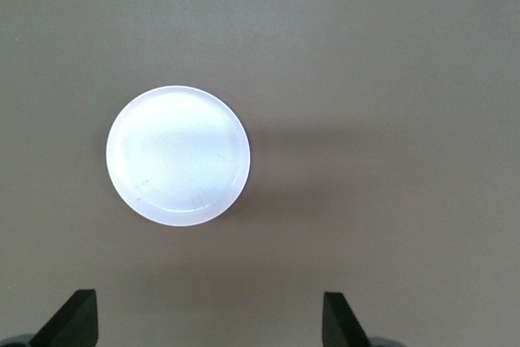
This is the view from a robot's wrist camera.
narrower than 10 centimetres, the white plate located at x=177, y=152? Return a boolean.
false
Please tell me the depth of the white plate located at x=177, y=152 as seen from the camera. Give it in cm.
Roughly 51.1 centimetres.
